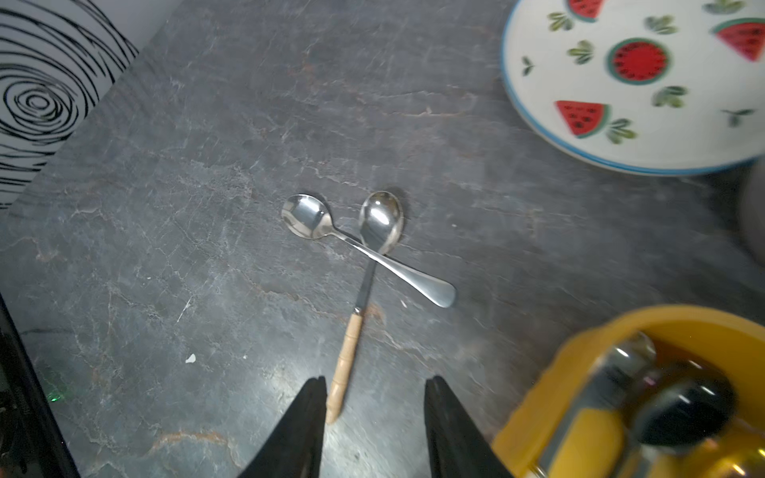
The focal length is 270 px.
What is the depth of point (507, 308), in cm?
19.5
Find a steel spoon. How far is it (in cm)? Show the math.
Location: (306, 216)
Opposite edges: (284, 205), (455, 290)
Size in pixels = sqrt((455 - 284)^2 + (290 - 205)^2) = 191 px
True size ≈ 16.3 cm
Depth = focal length * true size / size in pixels = 270 * 16.3 / 191 = 23.0 cm
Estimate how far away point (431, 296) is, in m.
0.209
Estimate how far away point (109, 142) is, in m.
0.347
